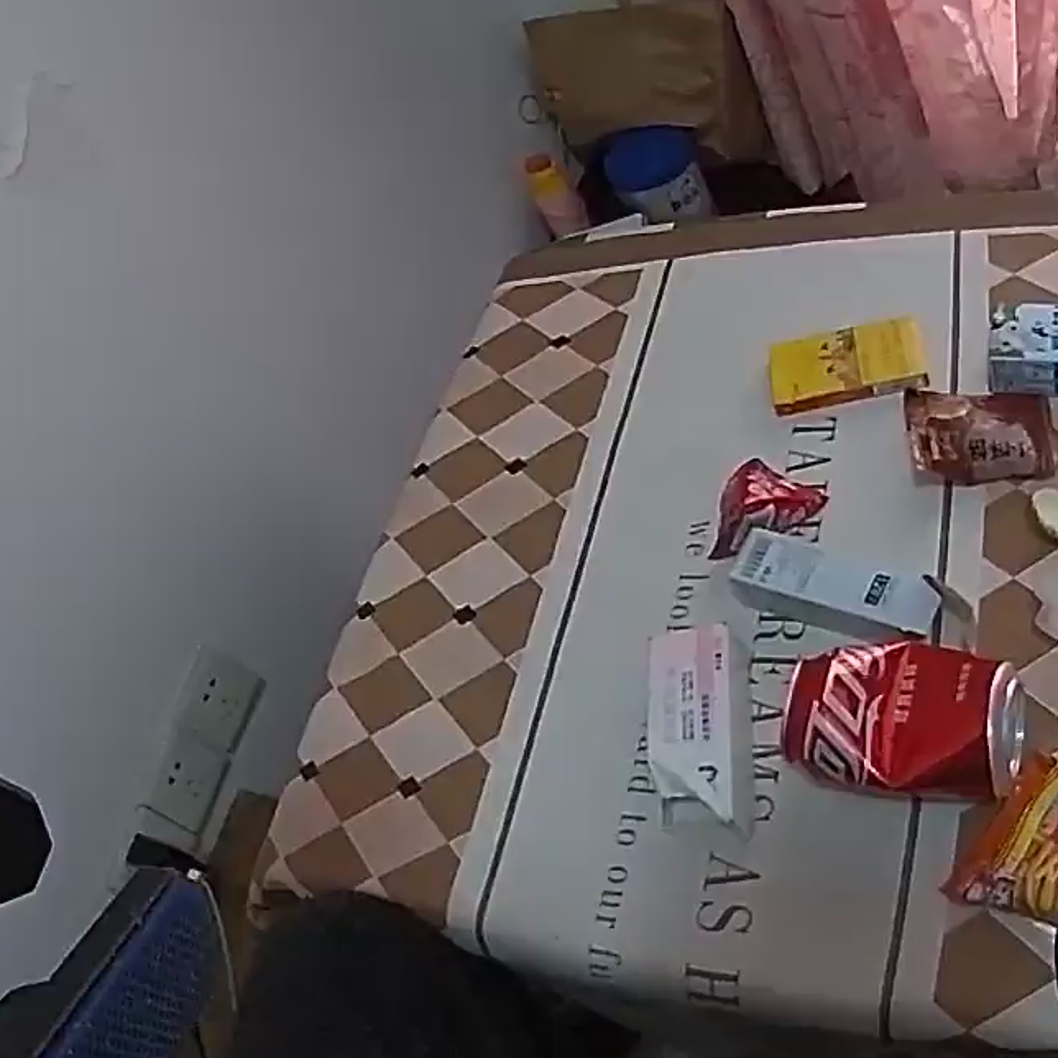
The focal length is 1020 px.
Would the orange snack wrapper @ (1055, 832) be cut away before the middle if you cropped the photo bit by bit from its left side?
No.
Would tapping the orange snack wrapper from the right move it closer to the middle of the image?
Yes.
